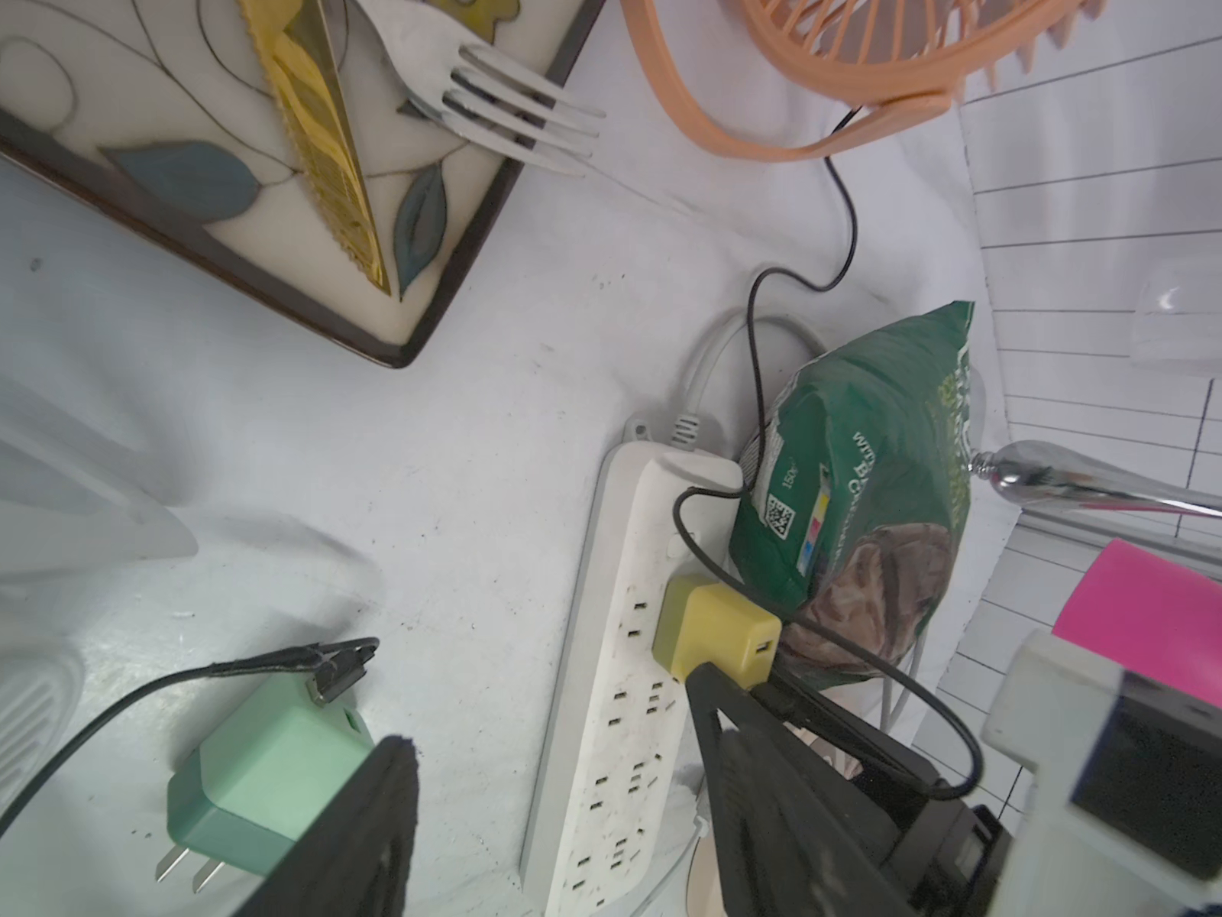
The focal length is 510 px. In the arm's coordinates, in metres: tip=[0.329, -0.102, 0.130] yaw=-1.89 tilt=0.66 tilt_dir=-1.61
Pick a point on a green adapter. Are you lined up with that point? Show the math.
Green adapter: at (269, 763)
Spot straight below the gripper: (347, 531)
Offset right in the image ~ -0.037 m
Offset up in the image ~ -0.053 m
Image right, in the arm's axes = (cos(yaw), sin(yaw)) = (cos(-1.89), sin(-1.89)) = (-0.314, -0.949)
Image up, in the arm's axes = (-sin(yaw), cos(yaw)) = (0.949, -0.314)
Move = offset right * image right + offset up * image up = -0.037 * (-0.314, -0.949) + (-0.053) * (0.949, -0.314) = (-0.039, 0.052) m
Target = tip + move = (0.329, -0.102) + (-0.039, 0.052) = (0.290, -0.050) m
Distance to move = sqrt((-0.039)**2 + 0.052**2) = 0.065 m
Lined up (within 0.02 m)? 0.065 >= 0.02, so no
